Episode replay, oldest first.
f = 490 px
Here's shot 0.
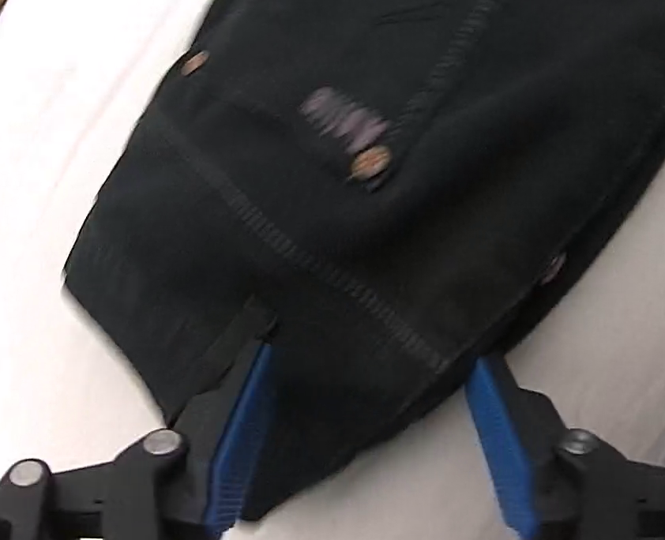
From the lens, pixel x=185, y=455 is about 3.1 inches away.
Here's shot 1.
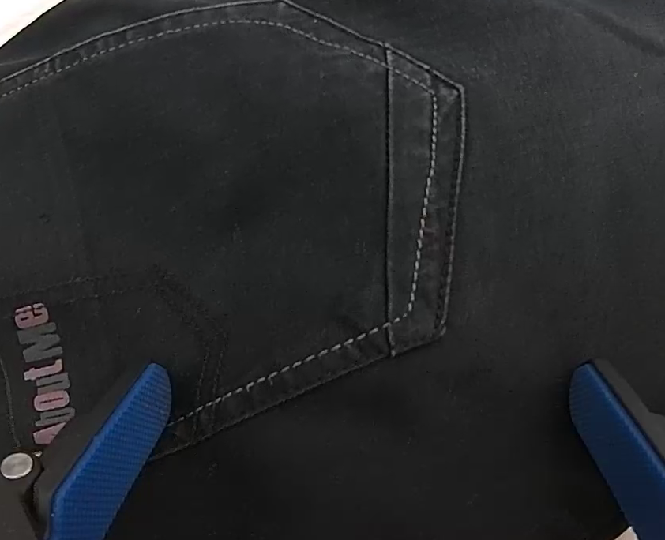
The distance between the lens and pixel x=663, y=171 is 5.8 inches.
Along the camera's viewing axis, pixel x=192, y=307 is 6.0 inches out.
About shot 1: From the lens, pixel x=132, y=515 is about 5.6 inches away.
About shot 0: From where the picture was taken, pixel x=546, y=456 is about 2.8 inches away.
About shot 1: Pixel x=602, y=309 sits 5.5 inches from the camera.
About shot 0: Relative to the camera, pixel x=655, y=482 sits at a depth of 2.5 inches.
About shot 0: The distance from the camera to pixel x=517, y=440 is 3.1 inches.
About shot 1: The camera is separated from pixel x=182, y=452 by 5.7 inches.
